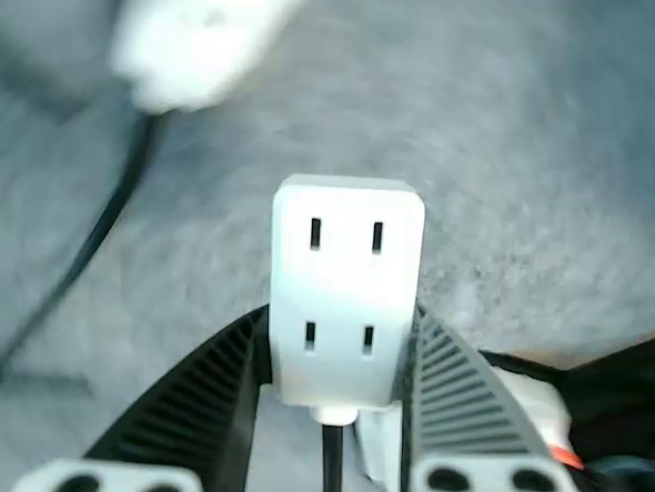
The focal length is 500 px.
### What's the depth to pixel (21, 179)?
17.3 cm

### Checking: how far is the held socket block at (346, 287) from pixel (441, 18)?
10.8 cm

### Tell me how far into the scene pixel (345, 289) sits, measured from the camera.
11.0 cm

